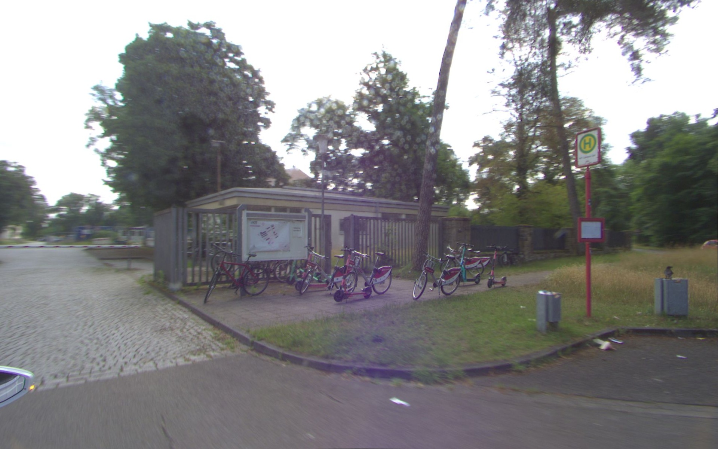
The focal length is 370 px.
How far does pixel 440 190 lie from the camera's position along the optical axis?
36.7 meters

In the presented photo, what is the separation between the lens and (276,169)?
3116cm

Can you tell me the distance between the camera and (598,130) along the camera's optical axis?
6451 millimetres

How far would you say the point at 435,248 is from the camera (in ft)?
54.8

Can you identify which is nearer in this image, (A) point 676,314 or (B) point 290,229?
(A) point 676,314

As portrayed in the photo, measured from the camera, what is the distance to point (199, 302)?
27.2 ft

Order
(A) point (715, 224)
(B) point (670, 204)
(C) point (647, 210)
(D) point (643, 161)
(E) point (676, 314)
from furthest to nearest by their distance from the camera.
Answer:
(D) point (643, 161)
(C) point (647, 210)
(B) point (670, 204)
(A) point (715, 224)
(E) point (676, 314)

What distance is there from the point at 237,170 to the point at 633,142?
66.5m

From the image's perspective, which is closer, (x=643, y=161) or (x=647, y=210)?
(x=647, y=210)

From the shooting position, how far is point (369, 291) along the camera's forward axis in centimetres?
881

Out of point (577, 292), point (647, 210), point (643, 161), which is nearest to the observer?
point (577, 292)

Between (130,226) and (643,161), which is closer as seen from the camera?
(643,161)

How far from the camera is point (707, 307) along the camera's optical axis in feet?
24.1

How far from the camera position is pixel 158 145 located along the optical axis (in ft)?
83.6

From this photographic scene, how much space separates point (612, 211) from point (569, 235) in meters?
65.1

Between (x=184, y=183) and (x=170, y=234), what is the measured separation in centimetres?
2321

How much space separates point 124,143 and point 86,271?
42.9 feet

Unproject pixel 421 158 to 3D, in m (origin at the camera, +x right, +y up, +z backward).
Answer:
(5.17, 5.82, -30.60)

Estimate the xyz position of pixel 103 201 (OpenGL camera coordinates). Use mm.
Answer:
(-35695, 4027, -51243)

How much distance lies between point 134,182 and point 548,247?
29262mm

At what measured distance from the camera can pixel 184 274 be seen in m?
10.1

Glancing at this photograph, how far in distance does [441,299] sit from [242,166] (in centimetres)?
2925

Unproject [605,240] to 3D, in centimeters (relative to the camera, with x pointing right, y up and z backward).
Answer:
(439, -15, -653)
